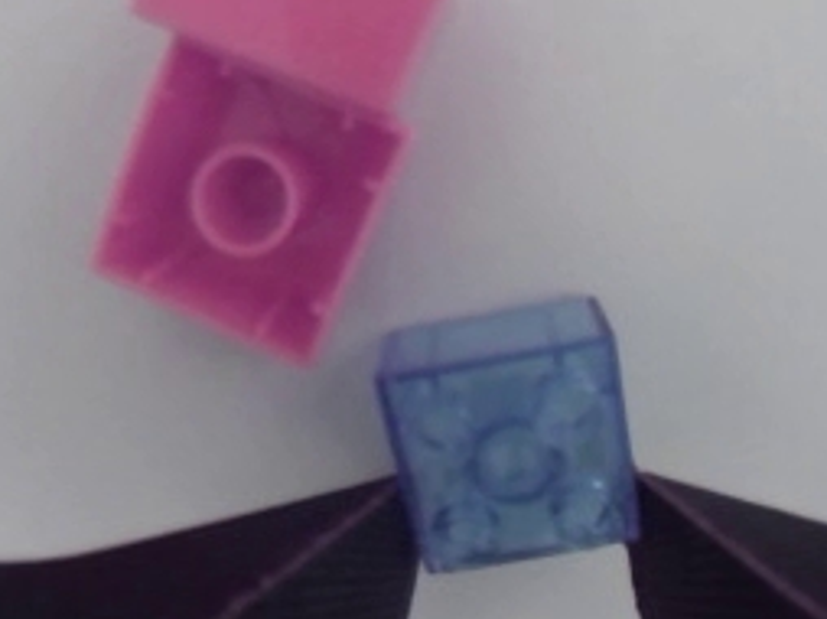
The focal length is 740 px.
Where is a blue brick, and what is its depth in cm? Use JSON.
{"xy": [509, 431], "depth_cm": 9.5}
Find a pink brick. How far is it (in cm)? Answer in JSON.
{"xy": [268, 154], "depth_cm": 8.1}
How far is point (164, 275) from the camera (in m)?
0.084
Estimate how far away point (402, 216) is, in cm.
10.6
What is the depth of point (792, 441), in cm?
12.3
